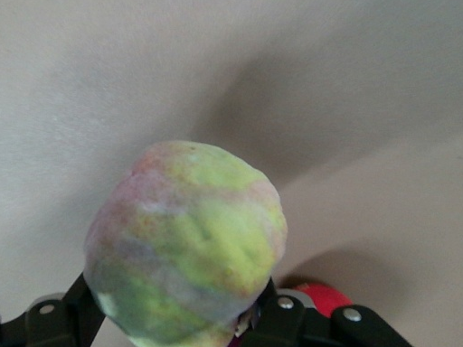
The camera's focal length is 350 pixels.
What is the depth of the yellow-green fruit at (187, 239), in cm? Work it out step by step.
Real size: about 7.3 cm
Edges: (127, 334), (239, 158)
Apparent size = sqrt((239 - 127)^2 + (334 - 158)^2) = 209 px
Distance = focal length * real size / apparent size = 350 * 7.3 / 209 = 12.2 cm
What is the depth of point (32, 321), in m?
0.106
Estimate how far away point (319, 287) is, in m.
0.216
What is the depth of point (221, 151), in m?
0.139
